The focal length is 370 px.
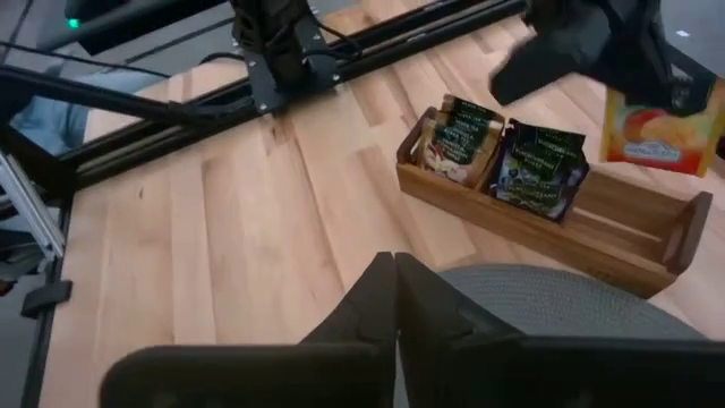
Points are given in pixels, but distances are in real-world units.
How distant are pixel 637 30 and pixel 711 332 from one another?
24.0 cm

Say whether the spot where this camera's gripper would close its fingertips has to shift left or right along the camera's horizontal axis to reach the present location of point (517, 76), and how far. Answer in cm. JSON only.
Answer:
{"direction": "right", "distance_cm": 7.2}

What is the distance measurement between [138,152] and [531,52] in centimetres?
52.1

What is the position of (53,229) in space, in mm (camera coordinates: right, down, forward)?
(-397, 30, 472)

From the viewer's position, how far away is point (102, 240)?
466 millimetres

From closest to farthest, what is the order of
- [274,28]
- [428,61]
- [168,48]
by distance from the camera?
[274,28] < [428,61] < [168,48]

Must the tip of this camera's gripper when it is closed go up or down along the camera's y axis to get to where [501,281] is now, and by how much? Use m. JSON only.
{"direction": "down", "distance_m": 0.050}

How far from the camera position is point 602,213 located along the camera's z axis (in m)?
0.327

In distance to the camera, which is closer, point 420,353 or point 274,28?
point 420,353

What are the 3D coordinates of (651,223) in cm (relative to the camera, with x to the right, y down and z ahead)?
(24.5, 1.5, 30.4)

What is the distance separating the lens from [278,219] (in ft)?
1.395

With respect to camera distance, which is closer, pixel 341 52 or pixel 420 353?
pixel 420 353

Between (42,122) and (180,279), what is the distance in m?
0.934

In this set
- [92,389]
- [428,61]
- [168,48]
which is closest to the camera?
[92,389]

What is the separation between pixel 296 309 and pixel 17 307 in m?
0.358

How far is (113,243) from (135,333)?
0.136 m

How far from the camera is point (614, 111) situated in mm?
256

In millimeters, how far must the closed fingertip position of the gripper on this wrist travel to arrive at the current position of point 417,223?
279

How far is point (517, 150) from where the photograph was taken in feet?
1.050

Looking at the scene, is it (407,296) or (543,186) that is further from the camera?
(543,186)

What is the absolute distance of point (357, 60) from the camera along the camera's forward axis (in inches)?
20.45

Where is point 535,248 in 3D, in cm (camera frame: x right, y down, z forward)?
(16.3, 3.9, 33.9)

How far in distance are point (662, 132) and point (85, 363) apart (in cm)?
55.6

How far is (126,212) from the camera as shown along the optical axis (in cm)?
48.3

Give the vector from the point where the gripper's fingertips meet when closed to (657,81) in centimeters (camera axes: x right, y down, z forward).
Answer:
(17.3, -9.6, 11.4)

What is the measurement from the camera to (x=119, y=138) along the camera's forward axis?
0.538 meters

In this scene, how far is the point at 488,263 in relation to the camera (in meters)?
0.346
